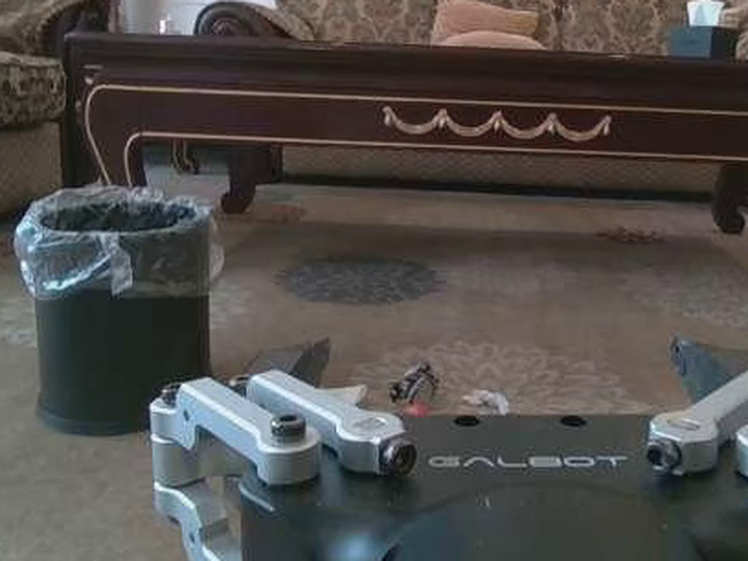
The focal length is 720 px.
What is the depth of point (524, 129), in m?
1.446
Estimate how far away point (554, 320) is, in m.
1.378
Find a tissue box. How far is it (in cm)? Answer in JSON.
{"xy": [723, 39], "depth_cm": 173.2}
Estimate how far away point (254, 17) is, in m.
2.595
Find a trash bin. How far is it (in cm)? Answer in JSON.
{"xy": [118, 263], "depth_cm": 85.2}
